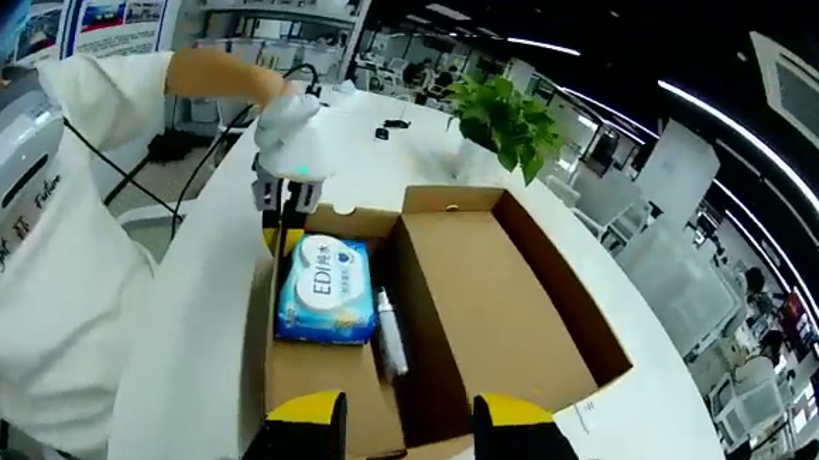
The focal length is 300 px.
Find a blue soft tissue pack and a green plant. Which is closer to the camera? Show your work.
Blue soft tissue pack: at (326, 306), depth ≈ 28.4 cm
Green plant: at (509, 123), depth ≈ 66.3 cm
Comparison: 28.4 < 66.3
Closer to the camera: blue soft tissue pack
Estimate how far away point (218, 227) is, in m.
0.394
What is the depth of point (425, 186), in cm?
38.3
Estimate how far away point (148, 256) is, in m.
0.322
